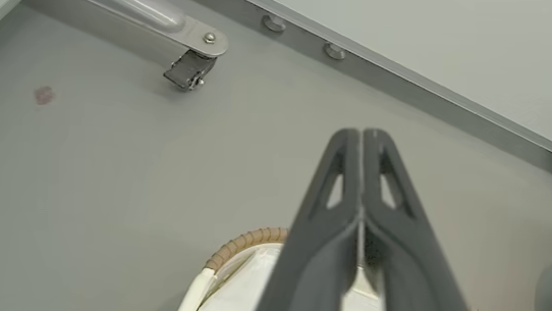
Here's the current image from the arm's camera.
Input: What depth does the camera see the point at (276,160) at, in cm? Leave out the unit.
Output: 64.0
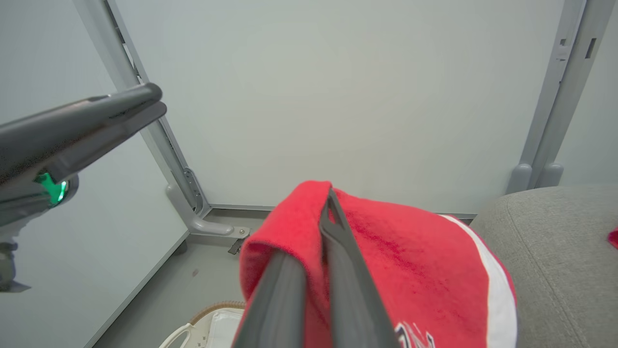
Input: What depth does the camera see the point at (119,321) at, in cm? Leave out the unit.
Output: 61.1
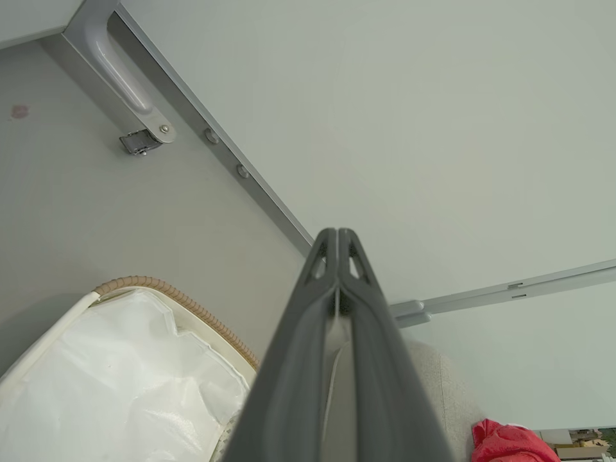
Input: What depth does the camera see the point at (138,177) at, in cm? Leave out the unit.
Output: 55.5
